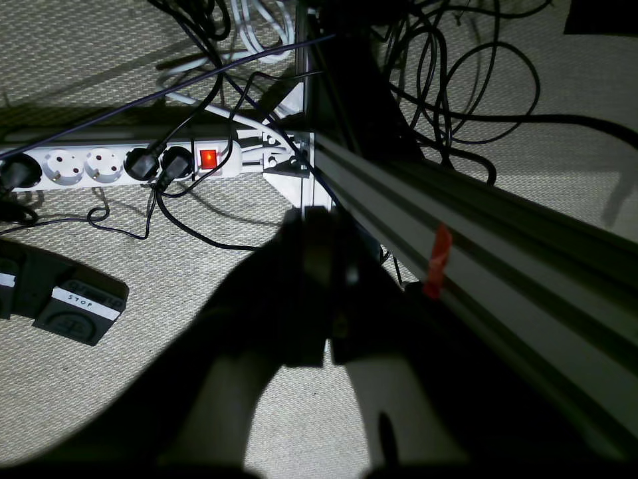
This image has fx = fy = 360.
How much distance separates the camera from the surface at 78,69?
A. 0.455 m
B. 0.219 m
A.
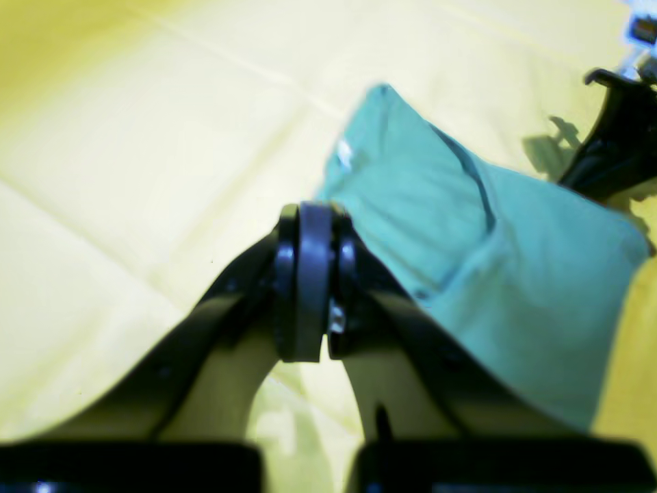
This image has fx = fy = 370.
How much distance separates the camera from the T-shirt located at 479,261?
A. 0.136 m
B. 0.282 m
B.
